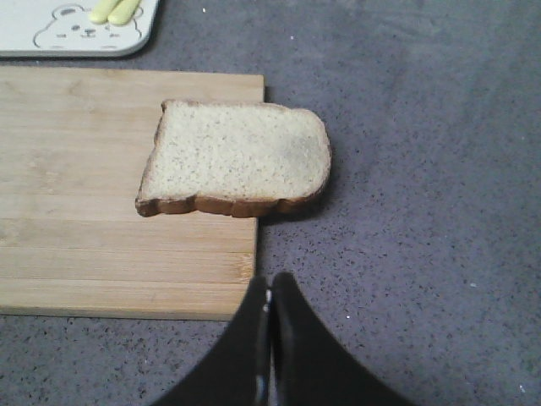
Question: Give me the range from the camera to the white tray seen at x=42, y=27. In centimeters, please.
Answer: 46.3

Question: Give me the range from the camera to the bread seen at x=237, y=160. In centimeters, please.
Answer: 31.3

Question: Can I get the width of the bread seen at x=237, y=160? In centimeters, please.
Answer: 13.6

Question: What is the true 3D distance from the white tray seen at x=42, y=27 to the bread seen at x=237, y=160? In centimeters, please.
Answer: 31.3

